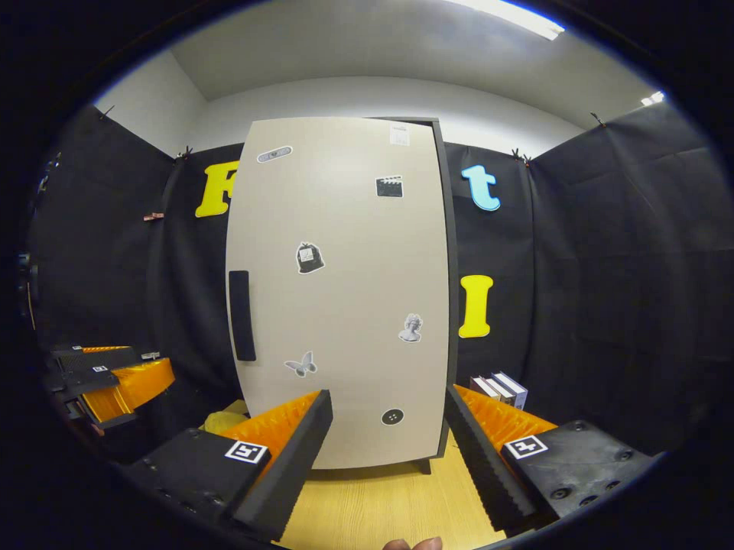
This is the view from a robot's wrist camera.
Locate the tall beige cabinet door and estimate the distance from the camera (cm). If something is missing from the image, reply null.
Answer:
(342,290), 33.2 cm
